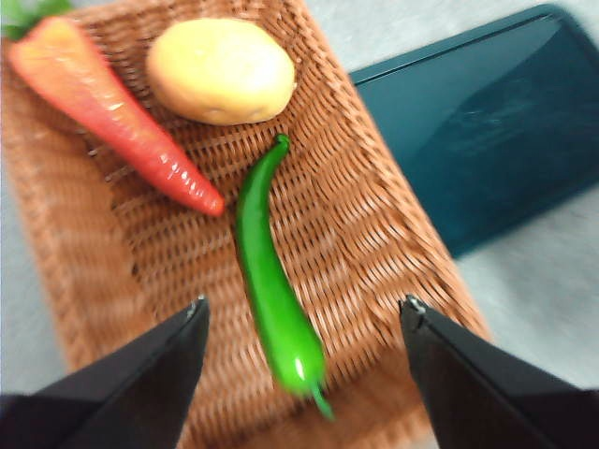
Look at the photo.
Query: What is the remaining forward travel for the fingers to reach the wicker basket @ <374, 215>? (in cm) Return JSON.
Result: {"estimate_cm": 12.9}
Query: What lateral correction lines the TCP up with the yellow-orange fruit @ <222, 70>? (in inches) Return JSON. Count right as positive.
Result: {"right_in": -1.9}
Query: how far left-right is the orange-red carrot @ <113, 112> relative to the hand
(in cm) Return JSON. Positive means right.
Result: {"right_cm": -10.6}
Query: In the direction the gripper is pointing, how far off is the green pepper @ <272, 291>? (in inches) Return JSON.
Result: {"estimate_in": 3.7}
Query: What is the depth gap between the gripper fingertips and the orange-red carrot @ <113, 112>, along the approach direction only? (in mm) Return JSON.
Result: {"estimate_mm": 126}
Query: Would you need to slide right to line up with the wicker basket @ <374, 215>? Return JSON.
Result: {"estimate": true}
